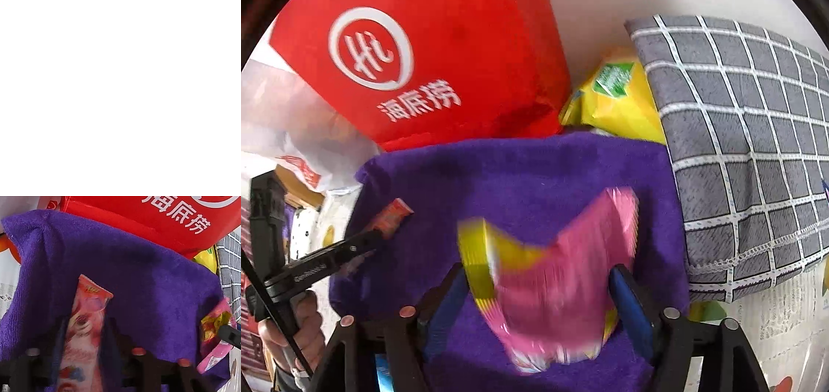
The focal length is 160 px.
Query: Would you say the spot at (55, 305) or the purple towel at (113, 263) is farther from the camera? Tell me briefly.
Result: The purple towel at (113, 263).
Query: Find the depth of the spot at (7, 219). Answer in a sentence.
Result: It's roughly 9.0 centimeters from the lens.
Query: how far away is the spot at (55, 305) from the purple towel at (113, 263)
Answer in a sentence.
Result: That's roughly 8.0 centimeters.
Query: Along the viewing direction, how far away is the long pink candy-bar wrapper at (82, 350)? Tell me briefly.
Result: Depth: 9.9 centimeters.
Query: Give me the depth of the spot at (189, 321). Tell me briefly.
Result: 22.7 centimeters or so.
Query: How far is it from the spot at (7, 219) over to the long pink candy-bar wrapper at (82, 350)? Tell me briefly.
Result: 11.8 centimeters
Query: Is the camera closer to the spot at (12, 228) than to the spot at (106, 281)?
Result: yes
